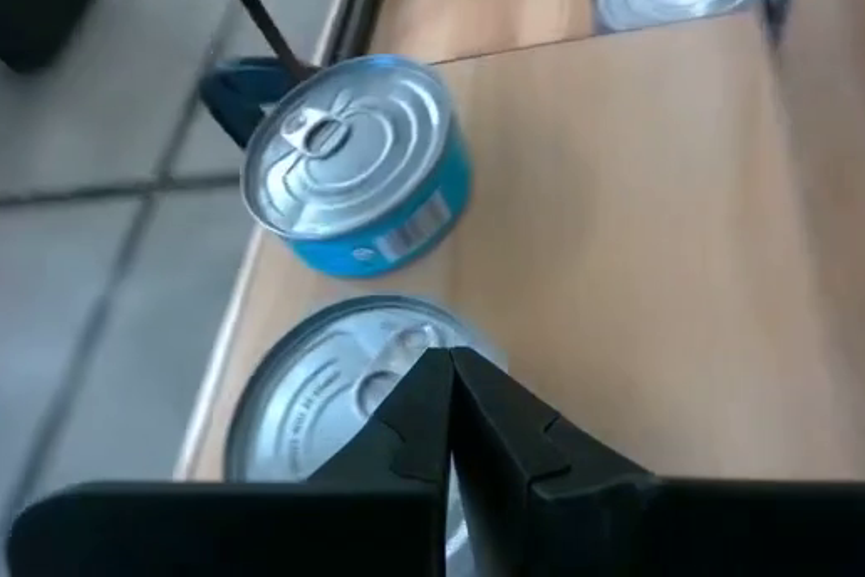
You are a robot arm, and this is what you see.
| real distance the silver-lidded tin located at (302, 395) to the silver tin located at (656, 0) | 21.8 cm |
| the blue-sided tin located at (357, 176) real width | 8.0 cm |
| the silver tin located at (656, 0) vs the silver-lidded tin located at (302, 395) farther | The silver tin |
